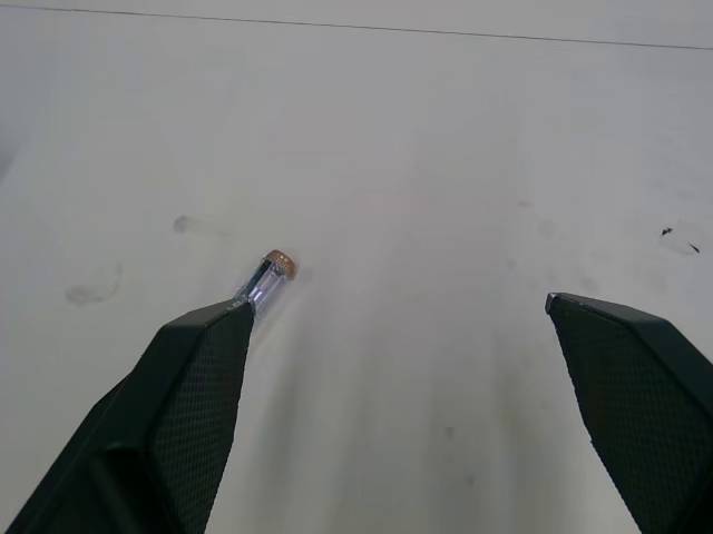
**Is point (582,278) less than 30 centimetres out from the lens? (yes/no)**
yes

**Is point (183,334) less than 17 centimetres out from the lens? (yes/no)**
yes

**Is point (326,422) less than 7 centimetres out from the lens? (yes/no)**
no

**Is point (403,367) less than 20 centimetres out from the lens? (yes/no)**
yes

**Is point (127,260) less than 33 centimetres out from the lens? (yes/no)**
yes

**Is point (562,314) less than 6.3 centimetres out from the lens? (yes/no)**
no

